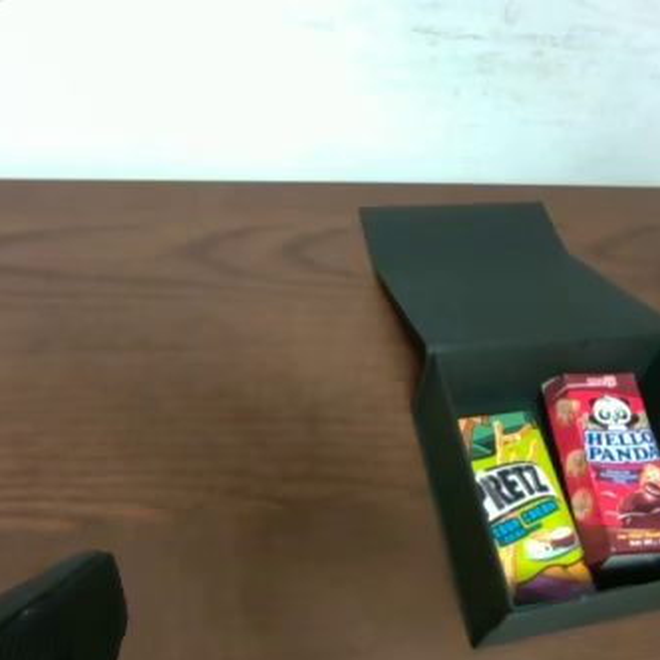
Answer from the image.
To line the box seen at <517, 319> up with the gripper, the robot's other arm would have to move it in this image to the left.
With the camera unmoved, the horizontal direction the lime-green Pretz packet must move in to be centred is left.
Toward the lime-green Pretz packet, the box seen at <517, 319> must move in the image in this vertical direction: down.
